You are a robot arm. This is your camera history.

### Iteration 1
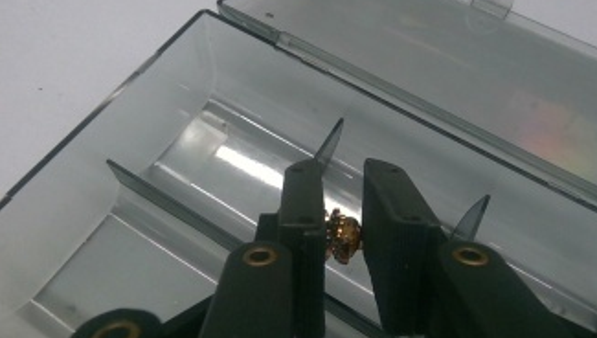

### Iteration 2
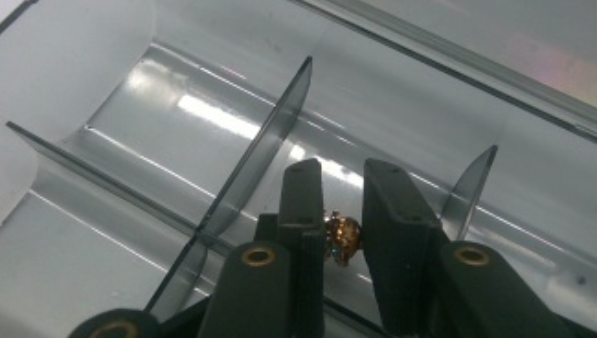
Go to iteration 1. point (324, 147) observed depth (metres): 0.146
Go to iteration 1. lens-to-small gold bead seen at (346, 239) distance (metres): 0.093
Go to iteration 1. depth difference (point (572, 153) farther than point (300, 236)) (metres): 0.106
